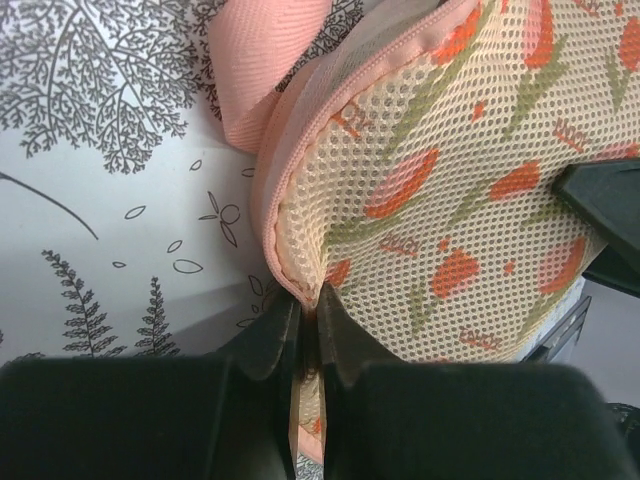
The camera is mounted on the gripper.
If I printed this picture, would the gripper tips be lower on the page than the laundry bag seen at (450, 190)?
Yes.
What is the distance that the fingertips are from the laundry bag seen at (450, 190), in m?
That's about 0.064m.
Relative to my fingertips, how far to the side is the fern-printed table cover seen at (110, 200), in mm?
It's 50mm to the left.
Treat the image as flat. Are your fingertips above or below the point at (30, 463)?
In the image, the fingertips are above the point at (30, 463).
